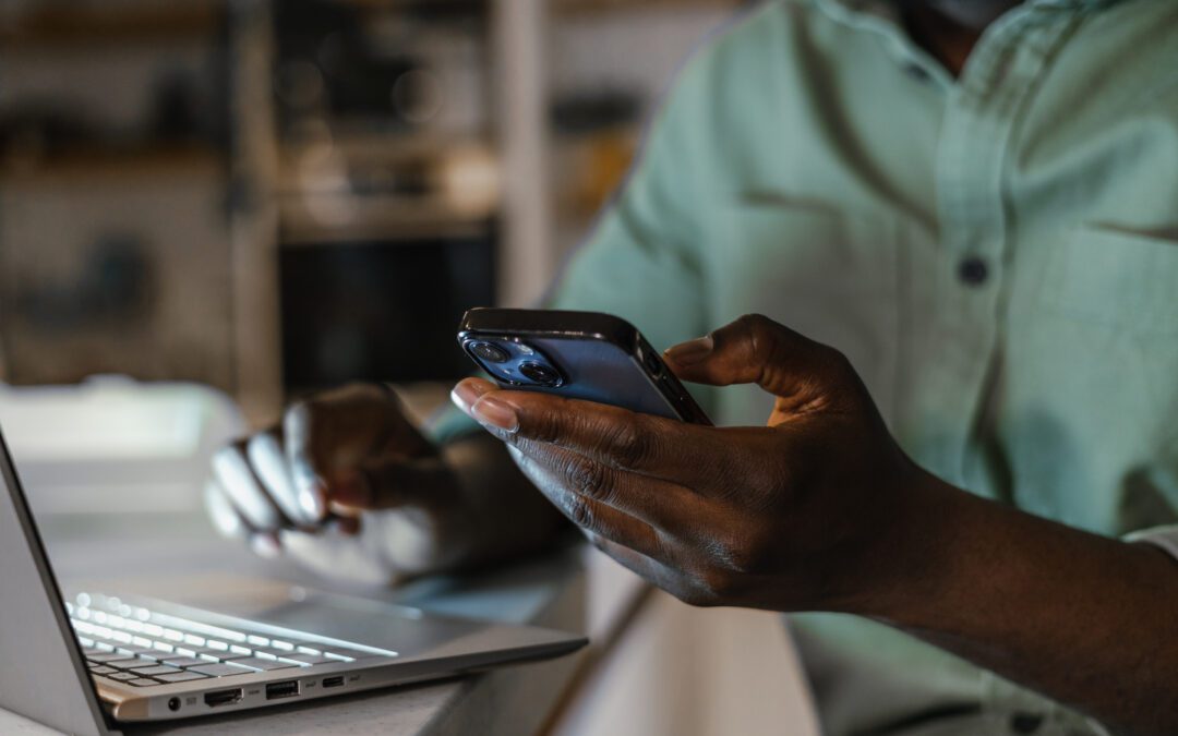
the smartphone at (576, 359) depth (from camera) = 602 mm
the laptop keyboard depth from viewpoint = 718 mm
